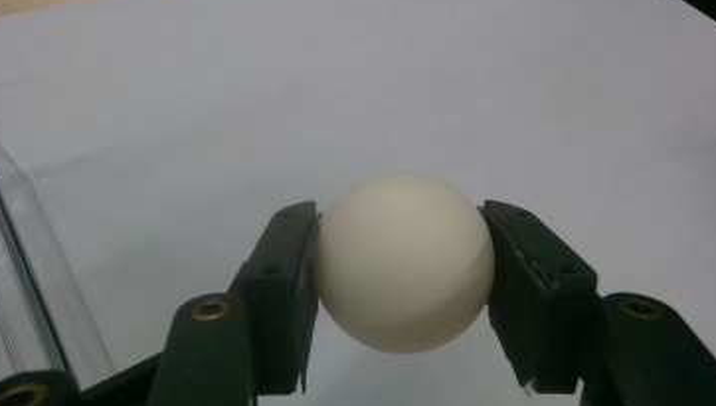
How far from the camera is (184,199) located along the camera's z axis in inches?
8.47

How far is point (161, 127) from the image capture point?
235 millimetres

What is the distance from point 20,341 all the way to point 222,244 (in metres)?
0.086

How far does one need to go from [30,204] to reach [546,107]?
0.313 metres

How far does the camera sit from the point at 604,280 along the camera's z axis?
0.236 m

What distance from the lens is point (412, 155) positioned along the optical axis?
0.847 feet

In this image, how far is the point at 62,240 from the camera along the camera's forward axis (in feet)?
0.632

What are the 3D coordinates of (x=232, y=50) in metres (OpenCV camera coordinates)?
(-0.081, -0.098, 0.277)

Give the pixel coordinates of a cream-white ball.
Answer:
(400, 262)

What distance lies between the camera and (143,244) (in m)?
0.199

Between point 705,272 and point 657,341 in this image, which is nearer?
point 657,341

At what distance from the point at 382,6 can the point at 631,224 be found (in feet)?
0.764

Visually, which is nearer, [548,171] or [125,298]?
[125,298]

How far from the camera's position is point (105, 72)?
24.8 cm

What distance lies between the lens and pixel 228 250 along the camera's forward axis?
0.205 meters

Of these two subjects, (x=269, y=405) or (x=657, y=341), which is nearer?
(x=657, y=341)

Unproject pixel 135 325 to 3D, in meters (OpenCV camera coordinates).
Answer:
(-0.094, 0.052, 0.180)

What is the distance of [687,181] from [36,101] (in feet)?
1.328
